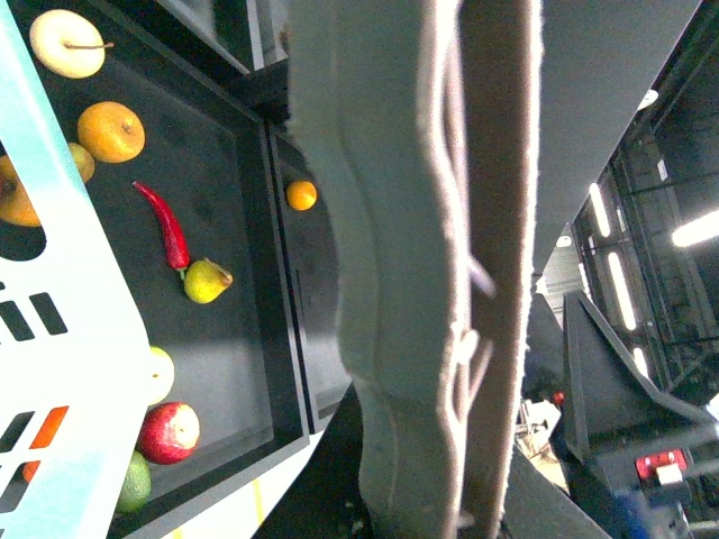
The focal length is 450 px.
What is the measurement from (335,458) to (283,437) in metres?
0.856

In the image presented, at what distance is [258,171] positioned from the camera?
95.8cm

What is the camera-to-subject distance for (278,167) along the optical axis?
1007 mm

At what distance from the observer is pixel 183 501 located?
1.890 ft

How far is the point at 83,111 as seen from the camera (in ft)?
2.033

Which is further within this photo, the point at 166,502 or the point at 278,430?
the point at 278,430

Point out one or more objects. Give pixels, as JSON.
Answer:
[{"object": "handle", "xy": [417, 282]}]

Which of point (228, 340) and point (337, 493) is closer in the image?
point (337, 493)

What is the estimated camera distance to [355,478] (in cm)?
6.8

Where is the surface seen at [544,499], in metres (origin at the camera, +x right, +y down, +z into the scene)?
(0.028, 0.034, 0.066)

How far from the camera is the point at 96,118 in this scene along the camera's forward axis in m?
0.578

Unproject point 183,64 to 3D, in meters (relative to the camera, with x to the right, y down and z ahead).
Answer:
(-0.294, -0.352, 0.748)

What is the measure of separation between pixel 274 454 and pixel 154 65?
2.239ft

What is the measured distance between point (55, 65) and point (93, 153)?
0.113m

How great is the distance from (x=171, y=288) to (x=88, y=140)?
0.779 ft

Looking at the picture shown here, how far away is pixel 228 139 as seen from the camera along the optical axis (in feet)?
3.131

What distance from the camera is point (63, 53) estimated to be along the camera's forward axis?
55.9 centimetres
